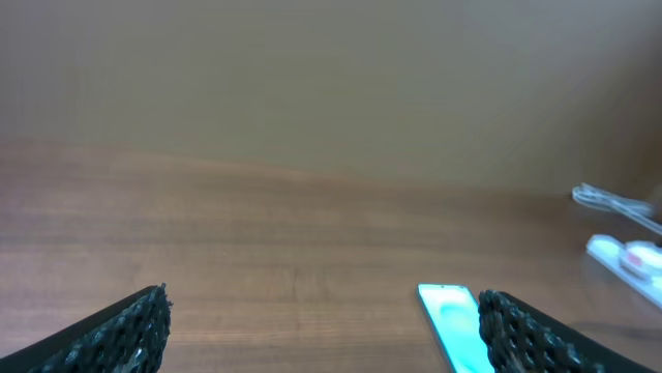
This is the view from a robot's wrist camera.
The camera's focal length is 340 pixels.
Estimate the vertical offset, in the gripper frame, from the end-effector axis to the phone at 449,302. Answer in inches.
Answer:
Down 8.6 inches
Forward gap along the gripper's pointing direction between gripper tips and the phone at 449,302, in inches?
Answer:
8.7 inches
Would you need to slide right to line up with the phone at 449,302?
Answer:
Yes
